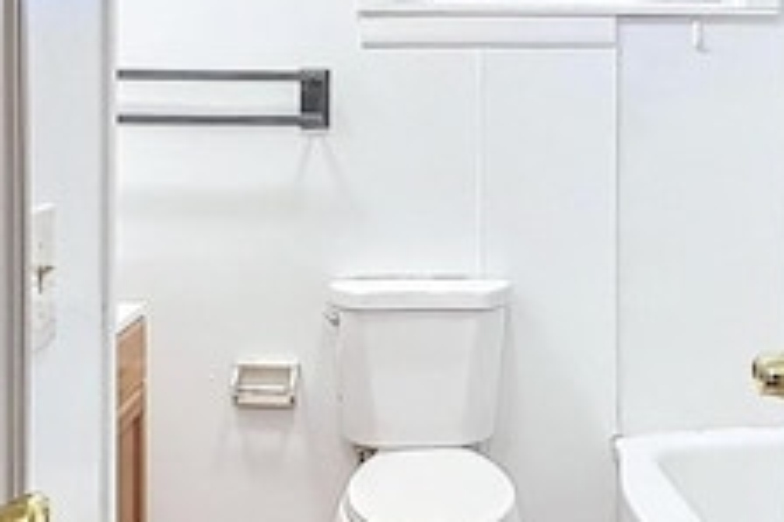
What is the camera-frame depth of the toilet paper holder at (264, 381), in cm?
232.0
